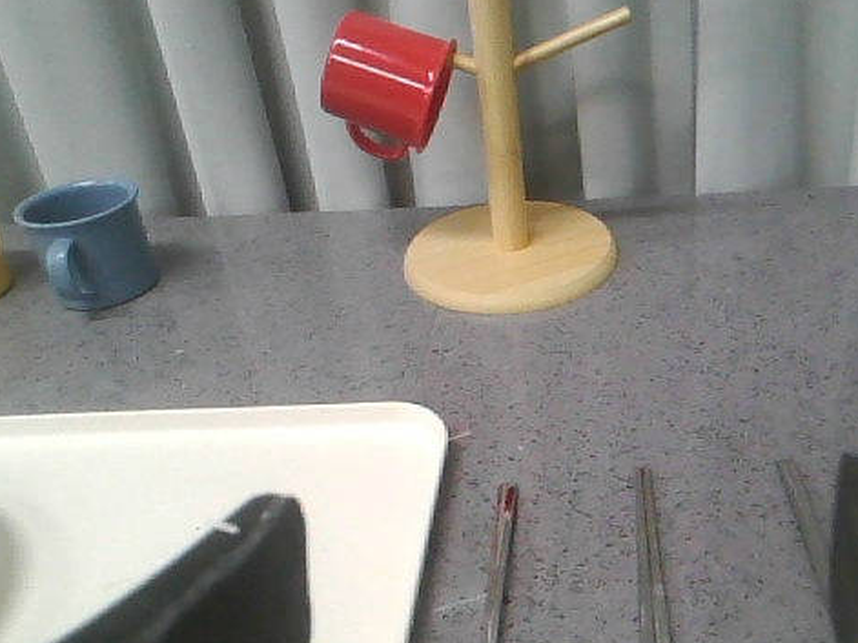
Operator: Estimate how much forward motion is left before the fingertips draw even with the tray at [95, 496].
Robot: 28.0 cm.
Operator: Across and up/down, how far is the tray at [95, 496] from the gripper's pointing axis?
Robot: Move 23.0 cm left and 17.0 cm down.
